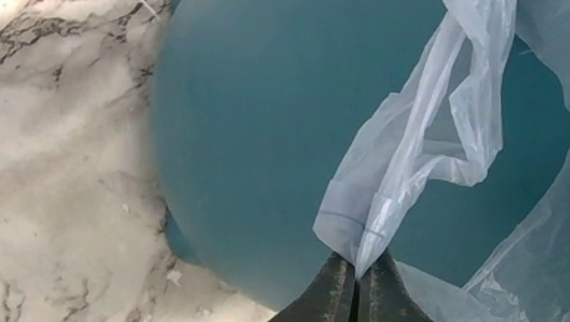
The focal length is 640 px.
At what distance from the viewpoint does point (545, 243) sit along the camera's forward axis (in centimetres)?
13.5

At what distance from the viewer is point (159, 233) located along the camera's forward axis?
327 millimetres

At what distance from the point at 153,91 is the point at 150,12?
1.97 inches

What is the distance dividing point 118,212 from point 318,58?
0.158 m

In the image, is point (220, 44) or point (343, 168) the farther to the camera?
point (220, 44)

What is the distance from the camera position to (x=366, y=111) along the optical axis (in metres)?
0.178

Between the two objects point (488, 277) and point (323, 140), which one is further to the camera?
point (323, 140)

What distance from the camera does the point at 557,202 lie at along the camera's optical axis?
5.22 inches

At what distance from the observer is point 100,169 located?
1.016 feet

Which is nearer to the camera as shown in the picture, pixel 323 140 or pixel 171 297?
pixel 323 140

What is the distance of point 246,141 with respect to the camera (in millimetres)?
230

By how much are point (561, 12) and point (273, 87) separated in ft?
0.350

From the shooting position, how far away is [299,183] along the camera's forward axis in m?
0.211

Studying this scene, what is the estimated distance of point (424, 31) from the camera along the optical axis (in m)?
0.156

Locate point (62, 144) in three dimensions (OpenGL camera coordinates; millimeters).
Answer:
(-95, 7, -299)

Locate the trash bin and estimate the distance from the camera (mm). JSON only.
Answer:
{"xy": [310, 96], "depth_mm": 199}

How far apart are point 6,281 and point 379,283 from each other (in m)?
0.216

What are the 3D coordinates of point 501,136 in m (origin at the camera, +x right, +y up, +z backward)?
(0.049, 0.006, -0.140)
